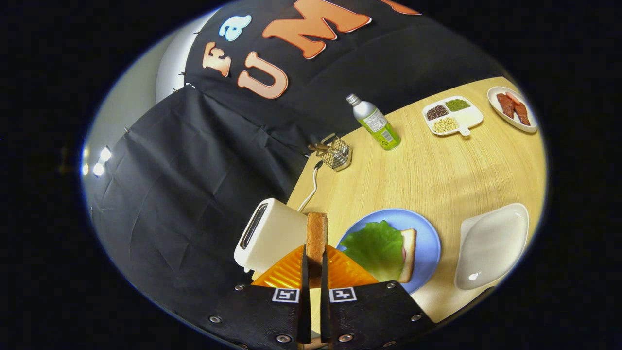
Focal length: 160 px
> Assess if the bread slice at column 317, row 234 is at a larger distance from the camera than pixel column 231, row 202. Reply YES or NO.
NO
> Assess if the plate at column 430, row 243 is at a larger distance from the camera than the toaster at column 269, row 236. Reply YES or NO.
NO
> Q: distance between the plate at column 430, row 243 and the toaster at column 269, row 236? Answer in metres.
roughly 0.322 metres
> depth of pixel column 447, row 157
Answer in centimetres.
roughly 23.7 centimetres
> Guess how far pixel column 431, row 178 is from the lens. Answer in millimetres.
roughly 252 millimetres
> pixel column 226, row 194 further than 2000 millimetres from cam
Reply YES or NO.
NO
